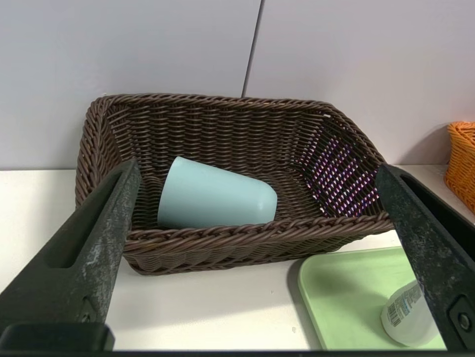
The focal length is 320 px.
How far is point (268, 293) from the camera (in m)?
0.312
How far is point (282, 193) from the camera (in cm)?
40.7
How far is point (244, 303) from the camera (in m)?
0.301
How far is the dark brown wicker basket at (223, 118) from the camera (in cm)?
35.6
